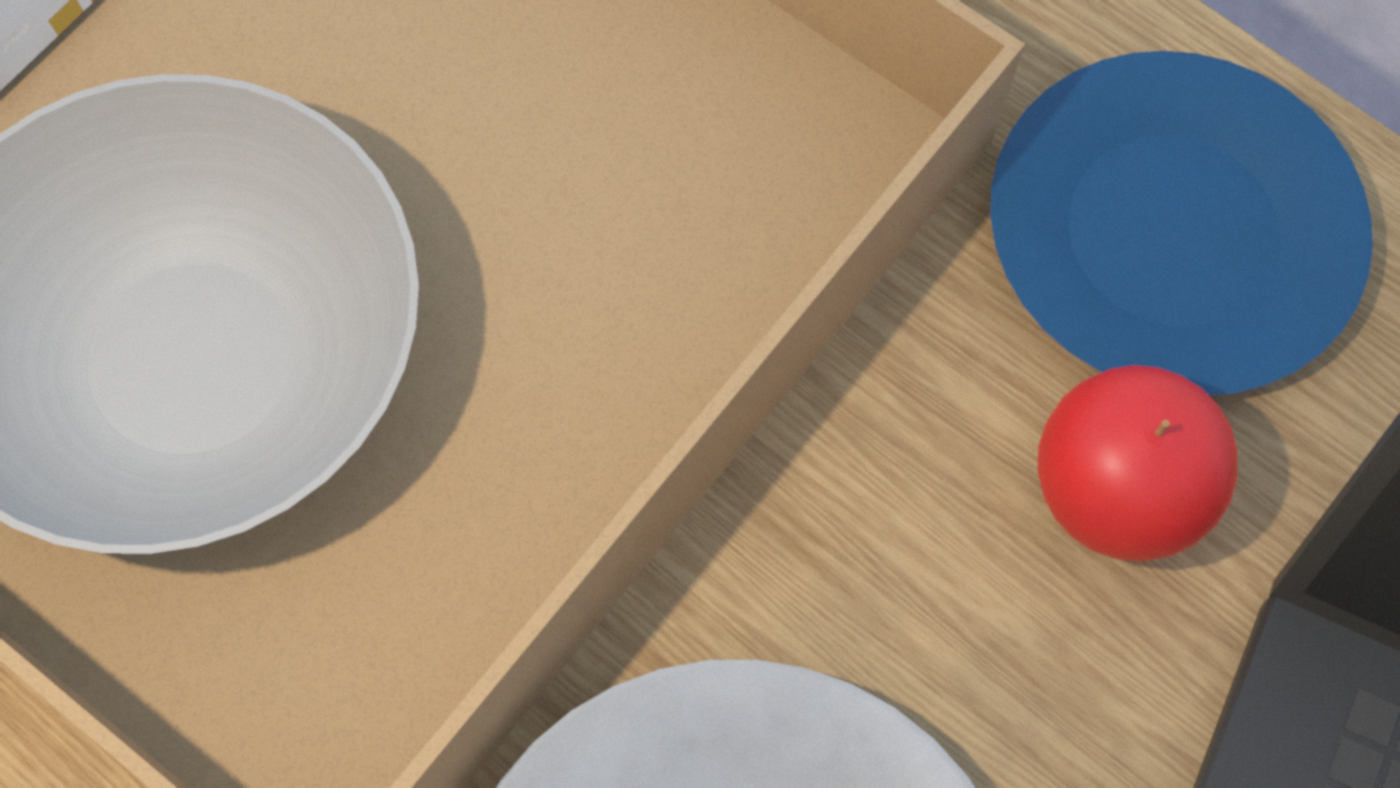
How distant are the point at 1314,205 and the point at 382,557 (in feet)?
1.288

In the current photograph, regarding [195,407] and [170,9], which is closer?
[195,407]

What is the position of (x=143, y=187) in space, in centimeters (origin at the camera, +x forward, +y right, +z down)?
(73.0, -21.7, -8.0)

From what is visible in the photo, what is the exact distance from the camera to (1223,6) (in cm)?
115.8

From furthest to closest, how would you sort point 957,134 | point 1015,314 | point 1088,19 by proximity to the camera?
point 1088,19 > point 1015,314 > point 957,134

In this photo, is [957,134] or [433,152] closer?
[957,134]

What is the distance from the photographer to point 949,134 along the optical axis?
685 mm

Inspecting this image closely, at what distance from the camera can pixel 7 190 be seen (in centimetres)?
70.5

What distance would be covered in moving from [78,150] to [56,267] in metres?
0.046

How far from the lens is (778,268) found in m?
0.744

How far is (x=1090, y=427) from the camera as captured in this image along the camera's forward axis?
0.662 m

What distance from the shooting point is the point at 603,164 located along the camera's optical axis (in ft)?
2.491

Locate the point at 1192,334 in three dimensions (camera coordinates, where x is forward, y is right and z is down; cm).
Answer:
(73.3, 19.3, -2.3)

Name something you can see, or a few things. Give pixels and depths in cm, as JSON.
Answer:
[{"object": "plate", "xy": [1181, 220], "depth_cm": 75.3}]

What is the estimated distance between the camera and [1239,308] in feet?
2.428

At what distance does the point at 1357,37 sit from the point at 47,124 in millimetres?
751

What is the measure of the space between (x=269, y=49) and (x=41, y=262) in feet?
0.430

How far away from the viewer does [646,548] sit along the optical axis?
683mm
